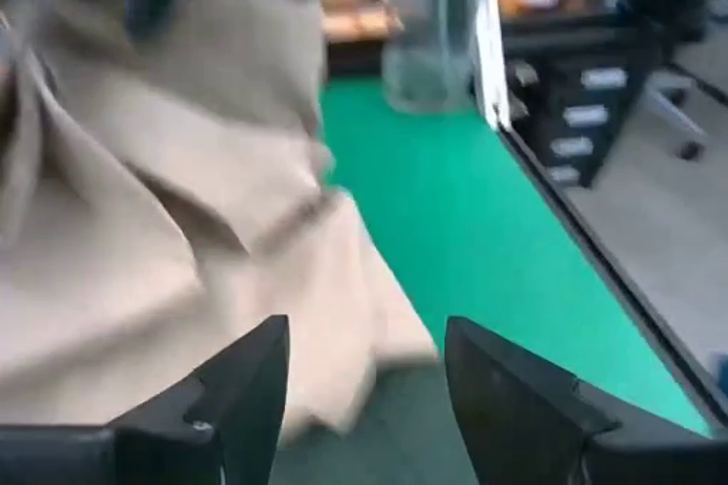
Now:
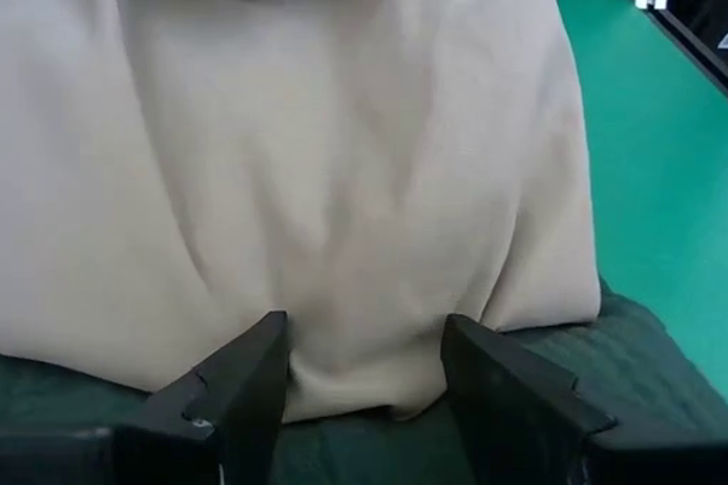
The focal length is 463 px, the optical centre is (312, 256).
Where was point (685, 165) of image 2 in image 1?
[518, 262]
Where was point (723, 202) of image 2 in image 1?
[539, 288]
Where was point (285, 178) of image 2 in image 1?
hidden
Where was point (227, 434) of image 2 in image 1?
on the gripper
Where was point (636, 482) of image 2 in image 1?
on the gripper
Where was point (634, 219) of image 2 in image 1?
[484, 311]
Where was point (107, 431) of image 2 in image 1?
on the gripper
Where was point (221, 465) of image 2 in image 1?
on the gripper
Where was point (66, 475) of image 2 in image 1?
on the gripper
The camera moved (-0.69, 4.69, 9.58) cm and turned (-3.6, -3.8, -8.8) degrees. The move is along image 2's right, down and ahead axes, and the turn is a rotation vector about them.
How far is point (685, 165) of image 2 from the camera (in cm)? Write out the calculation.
Same point in image 1: (518, 262)
Lens distortion: small
Corrected for the turn = (518, 262) rotated by (3.6, 3.8, 8.8) degrees = (554, 268)
Shift in x = 554 - 685 = -131 px
Pixels from centre = 554 - 312 = 242 px
Depth = (focal length * move right - pixels from centre * move ahead) / shift = (463 * (-0.69) - 242 * 9.58) / (-131) = (-319.47 - 2318.36) / (-131) = -2637.83 / (-131) = 20.1 cm
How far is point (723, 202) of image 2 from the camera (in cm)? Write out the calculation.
Same point in image 1: (539, 288)
Lens distortion: small
Corrected for the turn = (539, 288) rotated by (3.6, 3.8, 8.8) degrees = (571, 297)
Shift in x = 571 - 723 = -152 px
Pixels from centre = 571 - 312 = 259 px
Depth = (focal length * move right - pixels from centre * move ahead) / shift = (463 * (-0.69) - 259 * 9.58) / (-152) = (-319.47 - 2481.22) / (-152) = -2800.69 / (-152) = 18.4 cm
